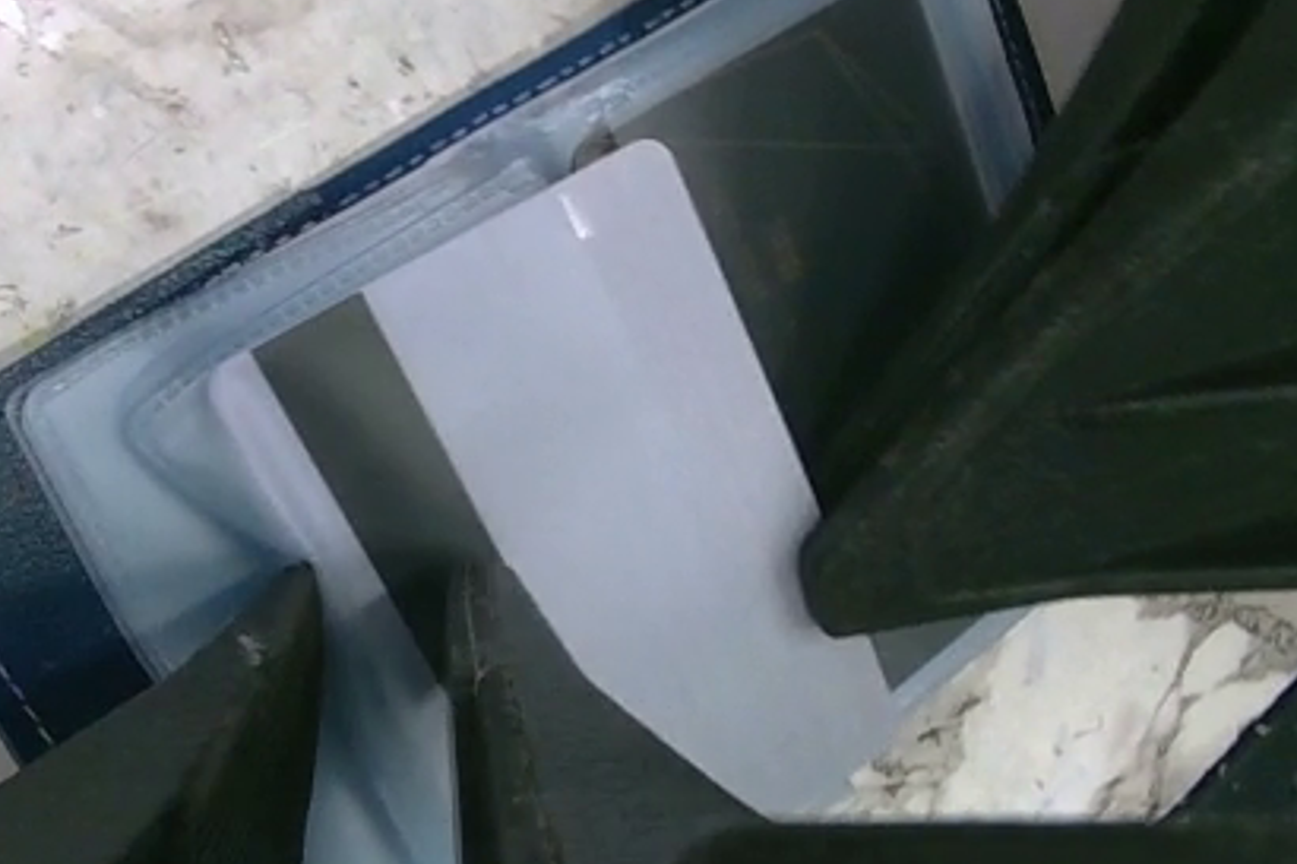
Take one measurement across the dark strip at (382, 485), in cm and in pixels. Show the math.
Physical size ≈ 1.3 cm
Opposite edges: (342, 508), (445, 452)
Size in the image = √((445 - 342)² + (508 - 452)²) = 117 px
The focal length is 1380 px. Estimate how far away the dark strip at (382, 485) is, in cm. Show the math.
Depth = focal length × physical size / size in the image = 1380 × 1.3 / 117 = 15.3 cm
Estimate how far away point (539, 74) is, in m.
0.16
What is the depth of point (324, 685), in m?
0.15
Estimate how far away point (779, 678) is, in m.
0.17
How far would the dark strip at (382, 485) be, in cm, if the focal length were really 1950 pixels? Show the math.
Depth = focal length × physical size / size in the image = 1950 × 1.3 / 117 = 21.7 cm
